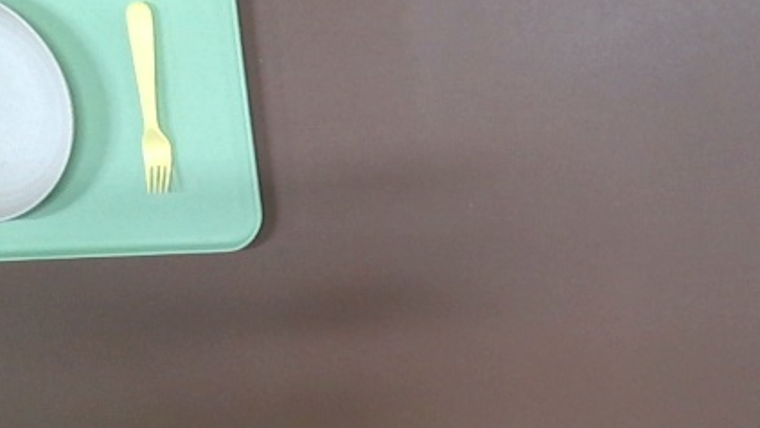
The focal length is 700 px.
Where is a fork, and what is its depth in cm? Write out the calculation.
Location: (139, 17)
Edges: (139, 2), (162, 191)
Size in pixels = √((162 − 139)² + (191 − 2)²) = 190 px
Physical size ≈ 15.8 cm
Distance = focal length × physical size ÷ size in pixels = 700 × 15.8 ÷ 190 = 58.2 cm
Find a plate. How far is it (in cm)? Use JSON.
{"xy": [4, 115], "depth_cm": 60.5}
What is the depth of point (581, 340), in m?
0.617
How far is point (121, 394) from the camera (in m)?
0.667
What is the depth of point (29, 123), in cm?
60.5
